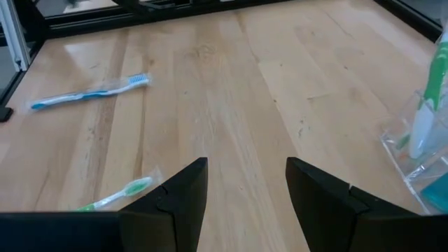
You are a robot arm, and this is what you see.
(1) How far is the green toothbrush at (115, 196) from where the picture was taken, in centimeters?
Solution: The camera is 24.6 cm from the green toothbrush at (115, 196).
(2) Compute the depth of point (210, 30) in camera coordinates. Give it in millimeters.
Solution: 462 mm.
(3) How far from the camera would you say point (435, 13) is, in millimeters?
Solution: Its depth is about 397 mm.
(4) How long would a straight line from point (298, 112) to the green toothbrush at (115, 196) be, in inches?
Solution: About 9.8 in.
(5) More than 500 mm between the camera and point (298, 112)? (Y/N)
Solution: N
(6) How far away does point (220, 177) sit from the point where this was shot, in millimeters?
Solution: The depth is 257 mm.
